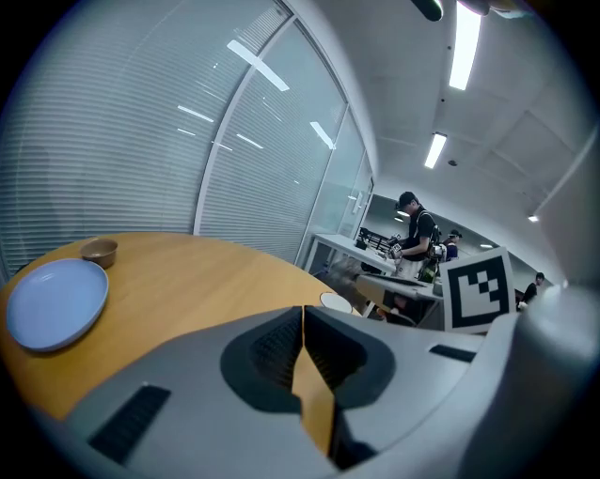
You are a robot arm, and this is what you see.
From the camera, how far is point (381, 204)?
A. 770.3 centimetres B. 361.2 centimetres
B
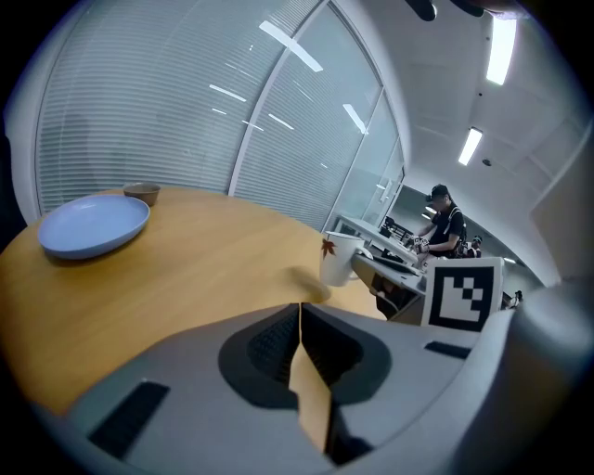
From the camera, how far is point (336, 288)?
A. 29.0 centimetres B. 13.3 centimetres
A
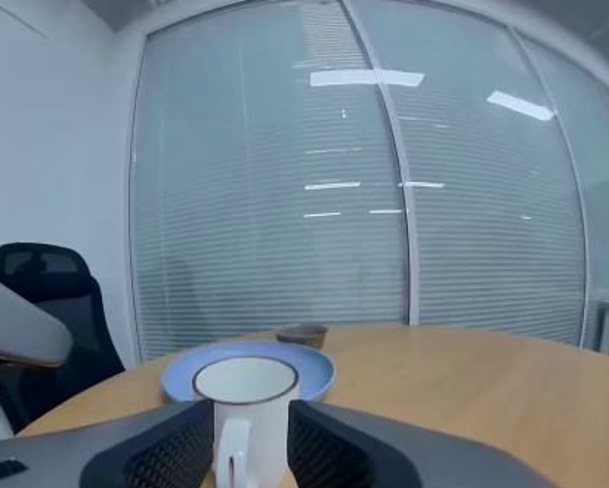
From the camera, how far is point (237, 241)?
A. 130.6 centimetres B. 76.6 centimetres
B
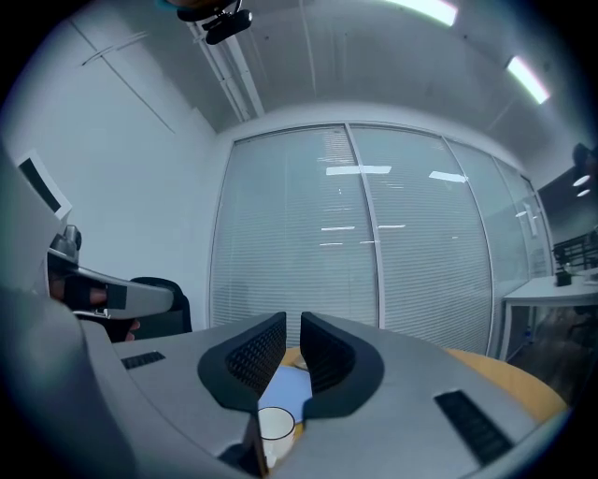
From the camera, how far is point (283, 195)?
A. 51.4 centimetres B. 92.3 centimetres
B
